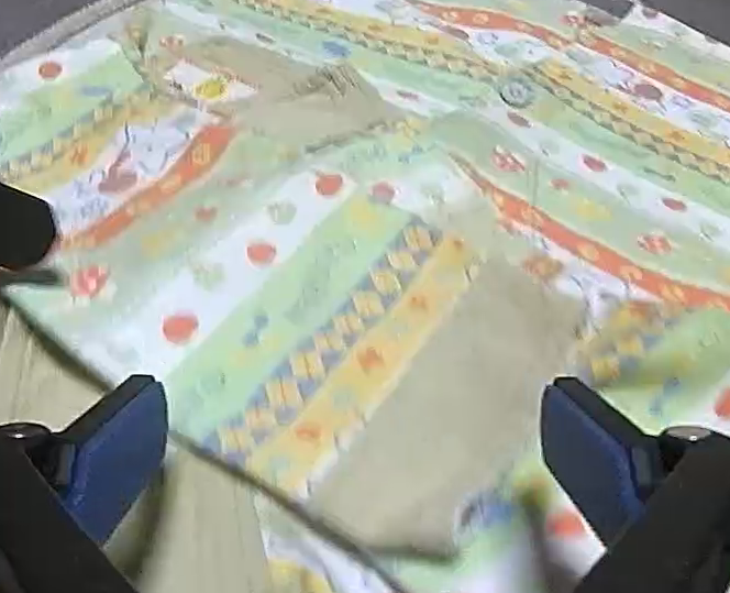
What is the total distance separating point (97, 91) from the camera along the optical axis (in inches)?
11.25

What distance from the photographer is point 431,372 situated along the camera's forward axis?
216 mm

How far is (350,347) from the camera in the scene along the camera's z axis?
218mm

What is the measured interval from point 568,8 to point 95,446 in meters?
0.359

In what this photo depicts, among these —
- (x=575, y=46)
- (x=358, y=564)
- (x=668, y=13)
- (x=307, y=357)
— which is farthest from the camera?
(x=668, y=13)

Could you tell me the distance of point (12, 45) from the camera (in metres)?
0.329

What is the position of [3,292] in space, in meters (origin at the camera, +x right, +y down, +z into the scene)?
(-0.098, 0.001, 0.208)

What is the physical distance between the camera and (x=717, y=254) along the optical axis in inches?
10.49

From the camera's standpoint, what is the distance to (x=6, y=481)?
0.083 meters

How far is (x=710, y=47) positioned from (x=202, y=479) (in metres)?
0.316

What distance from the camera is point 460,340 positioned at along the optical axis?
0.224 metres

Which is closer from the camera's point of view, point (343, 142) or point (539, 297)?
point (539, 297)

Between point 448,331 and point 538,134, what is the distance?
0.387 ft

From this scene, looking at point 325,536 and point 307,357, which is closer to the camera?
point 325,536

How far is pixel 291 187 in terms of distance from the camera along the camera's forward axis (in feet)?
0.804

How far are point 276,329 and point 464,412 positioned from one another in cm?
5.3

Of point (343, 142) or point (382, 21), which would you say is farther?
point (382, 21)

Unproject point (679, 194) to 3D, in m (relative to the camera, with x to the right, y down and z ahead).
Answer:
(0.119, -0.036, 0.292)

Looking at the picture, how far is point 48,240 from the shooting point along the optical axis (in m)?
0.199

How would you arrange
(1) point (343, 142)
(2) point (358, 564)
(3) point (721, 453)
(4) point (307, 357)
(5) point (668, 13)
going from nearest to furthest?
(3) point (721, 453), (2) point (358, 564), (4) point (307, 357), (1) point (343, 142), (5) point (668, 13)

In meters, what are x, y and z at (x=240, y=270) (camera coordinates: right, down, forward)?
(-0.034, -0.007, 0.223)

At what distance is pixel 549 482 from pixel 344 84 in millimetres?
173

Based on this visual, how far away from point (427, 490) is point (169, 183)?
125 millimetres
